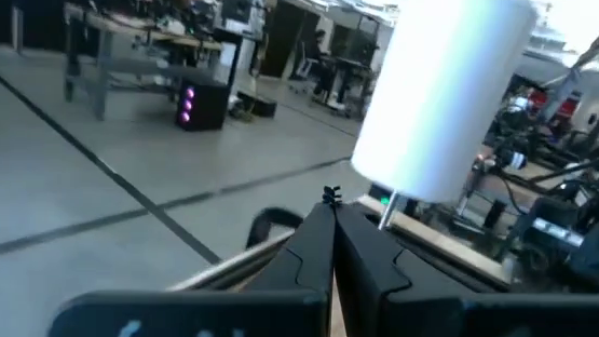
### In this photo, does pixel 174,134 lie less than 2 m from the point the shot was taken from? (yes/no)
No.

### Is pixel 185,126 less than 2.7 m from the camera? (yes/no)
No.

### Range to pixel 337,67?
About 5.08 m.

